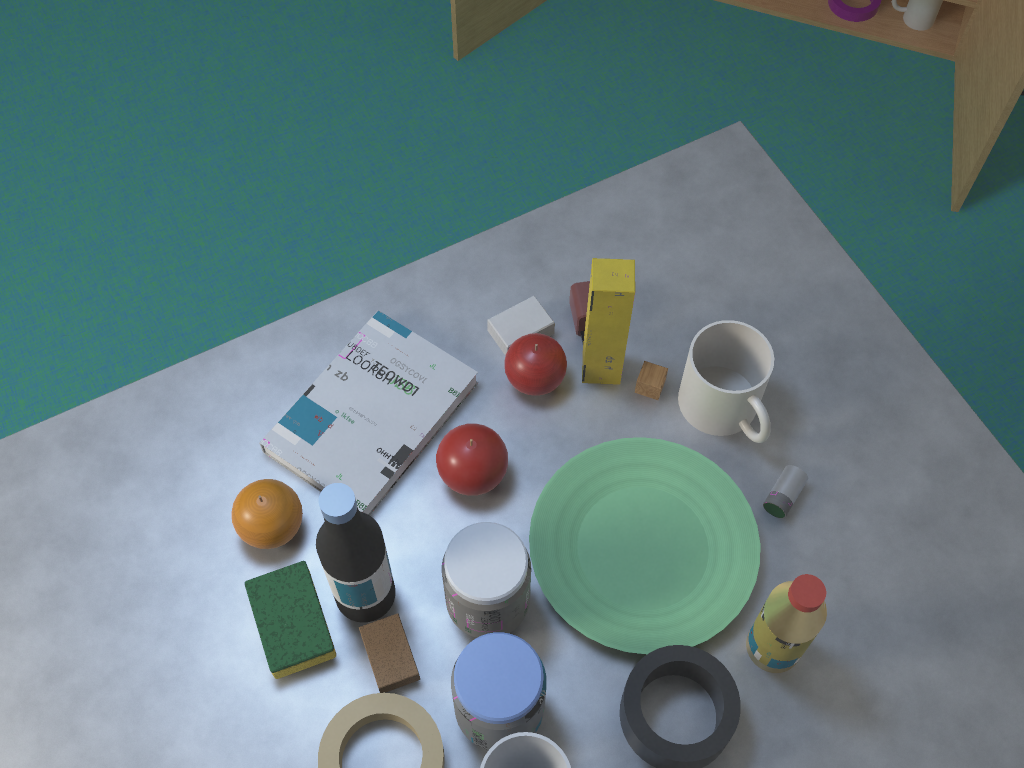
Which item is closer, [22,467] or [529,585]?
[529,585]

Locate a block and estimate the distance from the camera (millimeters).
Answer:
[651,380], 1302 millimeters

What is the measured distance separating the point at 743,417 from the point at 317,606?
1.546 ft

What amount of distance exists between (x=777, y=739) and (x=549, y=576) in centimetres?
26.2

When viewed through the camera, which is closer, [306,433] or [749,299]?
[306,433]

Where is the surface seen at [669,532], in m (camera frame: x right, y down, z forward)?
(0.159, 0.150, 1.244)

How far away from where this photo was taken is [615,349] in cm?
126.5

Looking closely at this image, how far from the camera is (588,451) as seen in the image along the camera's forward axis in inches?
49.97

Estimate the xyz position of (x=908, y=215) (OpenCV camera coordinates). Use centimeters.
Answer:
(77.1, -32.8, 239.2)

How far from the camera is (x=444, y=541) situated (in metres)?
1.243

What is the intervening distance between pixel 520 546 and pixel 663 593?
0.177 metres

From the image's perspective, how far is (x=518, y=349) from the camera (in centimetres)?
128.5

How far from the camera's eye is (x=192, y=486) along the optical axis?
1.271 meters

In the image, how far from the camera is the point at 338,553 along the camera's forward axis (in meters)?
1.064

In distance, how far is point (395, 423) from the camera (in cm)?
128.0

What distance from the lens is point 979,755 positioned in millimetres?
1142

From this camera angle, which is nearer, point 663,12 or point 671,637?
point 671,637

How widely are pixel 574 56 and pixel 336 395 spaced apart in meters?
1.505
